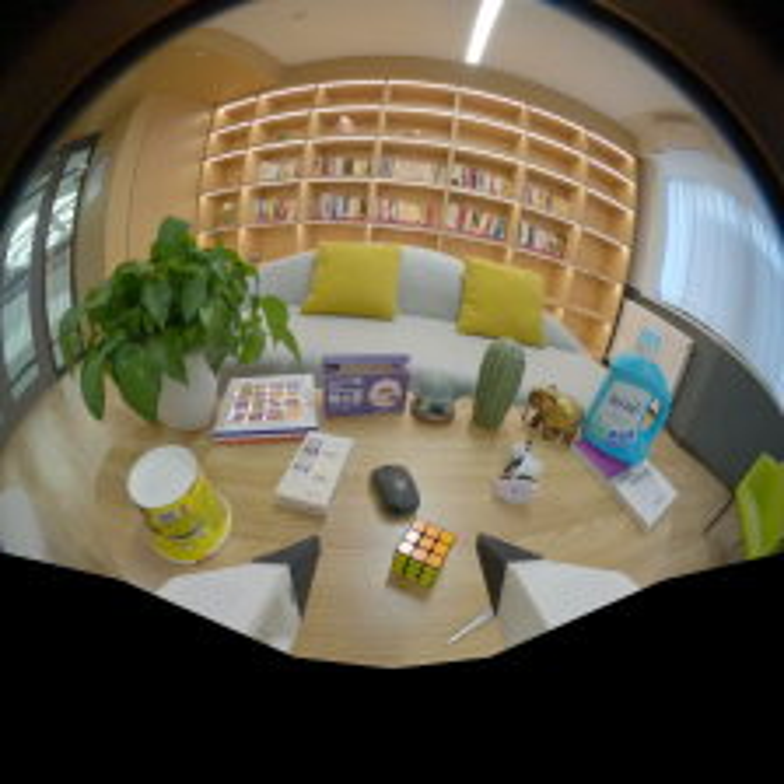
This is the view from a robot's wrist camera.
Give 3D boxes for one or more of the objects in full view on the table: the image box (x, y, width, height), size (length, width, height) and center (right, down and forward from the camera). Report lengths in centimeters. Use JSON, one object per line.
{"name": "rubik's cube", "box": [392, 522, 63, 66], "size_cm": [5.4, 5.3, 5.4], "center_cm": [3.5, 19.2, 32.1]}
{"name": "black computer mouse", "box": [371, 466, 49, 48], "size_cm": [7.8, 5.4, 3.3], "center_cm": [0.3, 14.0, 42.1]}

